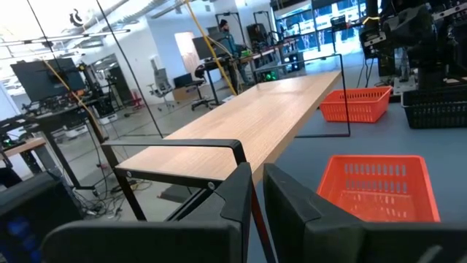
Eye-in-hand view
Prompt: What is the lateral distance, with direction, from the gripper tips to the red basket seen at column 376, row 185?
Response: 19.5 centimeters to the right

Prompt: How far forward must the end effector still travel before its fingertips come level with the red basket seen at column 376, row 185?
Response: about 19.9 centimeters

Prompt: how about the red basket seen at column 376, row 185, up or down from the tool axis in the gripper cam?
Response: down

